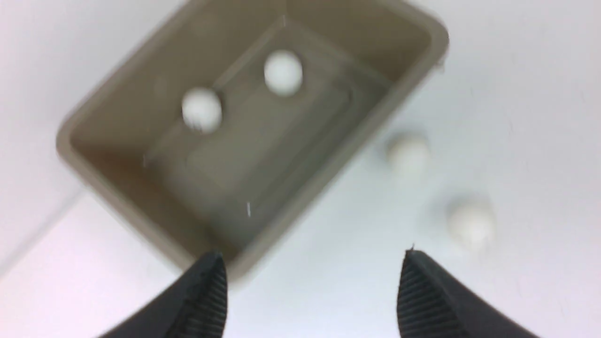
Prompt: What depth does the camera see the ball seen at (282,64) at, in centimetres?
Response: The ball seen at (282,64) sits about 43.1 cm away.

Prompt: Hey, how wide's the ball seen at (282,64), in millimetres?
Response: About 39 mm.

